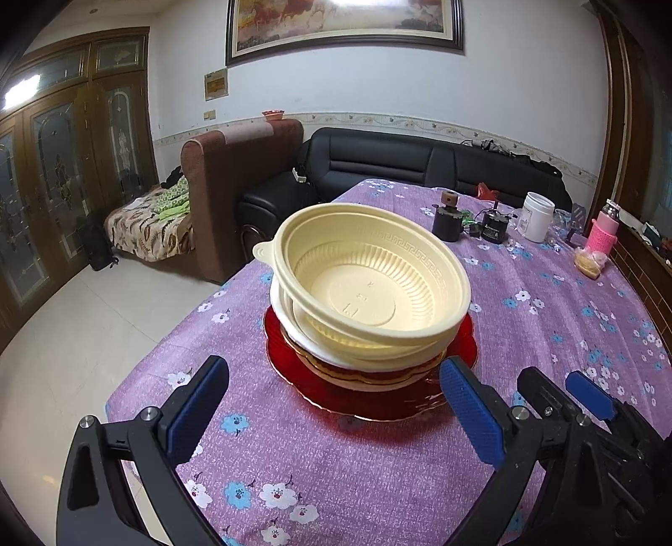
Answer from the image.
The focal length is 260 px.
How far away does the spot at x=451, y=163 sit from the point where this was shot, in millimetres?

~1306 mm.

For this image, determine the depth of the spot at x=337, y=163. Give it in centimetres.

~153.9 cm.

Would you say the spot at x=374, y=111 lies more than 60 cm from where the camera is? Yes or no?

Yes.

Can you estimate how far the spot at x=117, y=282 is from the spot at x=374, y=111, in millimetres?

~2383 mm.

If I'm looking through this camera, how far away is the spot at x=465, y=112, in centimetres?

~127.1 cm.

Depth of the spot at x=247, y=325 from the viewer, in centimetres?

~27.7 cm.

